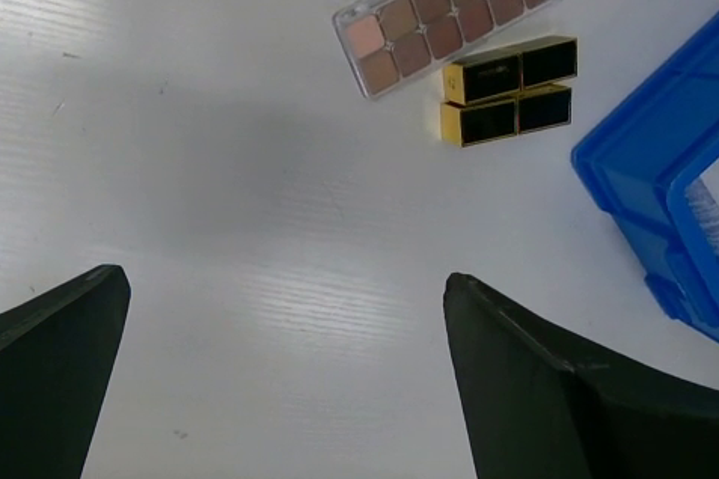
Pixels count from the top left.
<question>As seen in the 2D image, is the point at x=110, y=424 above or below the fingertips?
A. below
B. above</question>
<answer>A.</answer>
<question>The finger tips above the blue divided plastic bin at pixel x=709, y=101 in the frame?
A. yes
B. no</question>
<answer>B.</answer>
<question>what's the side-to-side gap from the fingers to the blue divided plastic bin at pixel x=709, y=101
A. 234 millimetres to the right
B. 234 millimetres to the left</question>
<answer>A.</answer>
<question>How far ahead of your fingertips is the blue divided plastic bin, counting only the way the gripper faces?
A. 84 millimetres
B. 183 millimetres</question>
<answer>B.</answer>
